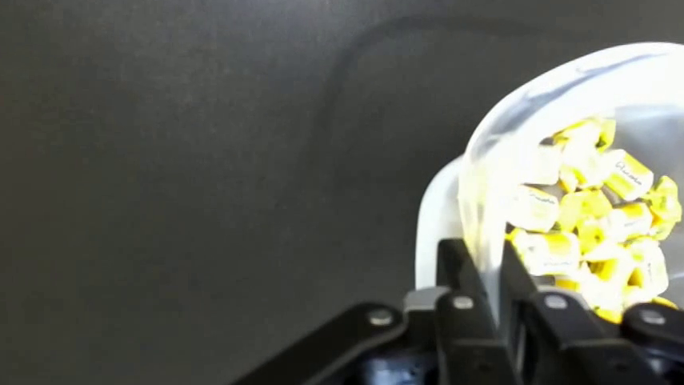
Query: How far into the scene is the candy at 602,221, counting from the camera? Round it.
Result: Roughly 20 cm from the viewpoint.
Query: Measure the spot at pixel 259,242 to the candy at 602,221, straight line. Round it.
Result: Somewhere around 15 cm.
Query: What's the range from the camera to the spot at pixel 259,242? Round it.
Result: Roughly 27 cm from the viewpoint.
Query: Work out which of the spot at pixel 610,351 and the spot at pixel 370,90 is closer to the camera.
Result: The spot at pixel 610,351 is in front.
Query: Work out how far the spot at pixel 530,2 is from the camera's viewpoint. Round it.
Result: 26 cm.
Query: what depth is the spot at pixel 59,337 at
Round it.
Result: 27 cm or so.
